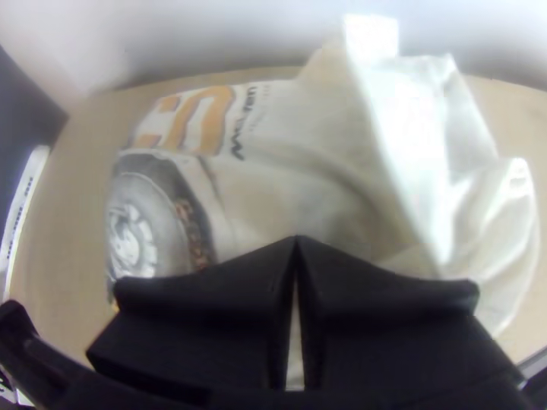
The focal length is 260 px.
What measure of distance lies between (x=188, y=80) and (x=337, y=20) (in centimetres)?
23.0

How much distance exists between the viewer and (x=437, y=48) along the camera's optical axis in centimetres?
26.7

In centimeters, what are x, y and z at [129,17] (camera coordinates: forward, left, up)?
(36.9, 31.1, 36.7)

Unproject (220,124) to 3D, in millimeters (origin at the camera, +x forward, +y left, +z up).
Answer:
(173, 37, 55)

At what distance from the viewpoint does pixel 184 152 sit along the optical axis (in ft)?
0.523

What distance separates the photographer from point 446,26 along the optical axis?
22.7 centimetres

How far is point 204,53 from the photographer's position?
17.09 inches

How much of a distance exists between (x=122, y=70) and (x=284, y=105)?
0.641 m

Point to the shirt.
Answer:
(282,182)

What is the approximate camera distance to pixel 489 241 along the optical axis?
123 millimetres

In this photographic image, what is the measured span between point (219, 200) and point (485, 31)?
15.07 inches

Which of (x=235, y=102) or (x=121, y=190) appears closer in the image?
(x=121, y=190)

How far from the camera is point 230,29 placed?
36.4cm

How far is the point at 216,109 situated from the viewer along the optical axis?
0.186 metres

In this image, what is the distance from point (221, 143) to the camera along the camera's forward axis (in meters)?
0.161

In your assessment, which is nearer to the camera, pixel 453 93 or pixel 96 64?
pixel 453 93

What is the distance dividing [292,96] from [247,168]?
6.5cm

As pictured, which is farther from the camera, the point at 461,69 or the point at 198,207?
the point at 461,69
